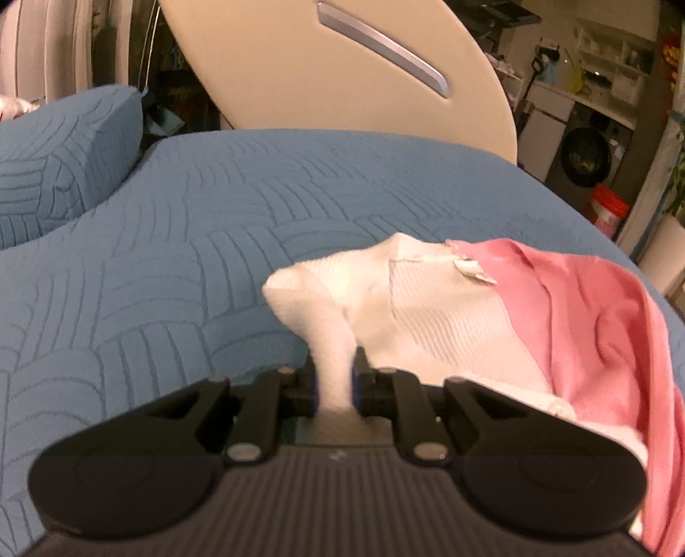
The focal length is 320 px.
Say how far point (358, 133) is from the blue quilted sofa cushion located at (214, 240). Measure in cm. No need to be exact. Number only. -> 39
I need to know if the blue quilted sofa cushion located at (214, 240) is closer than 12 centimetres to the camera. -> No.
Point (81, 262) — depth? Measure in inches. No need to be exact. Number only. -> 7
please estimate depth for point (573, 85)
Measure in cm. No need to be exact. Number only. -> 166
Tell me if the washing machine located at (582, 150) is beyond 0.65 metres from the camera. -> Yes.
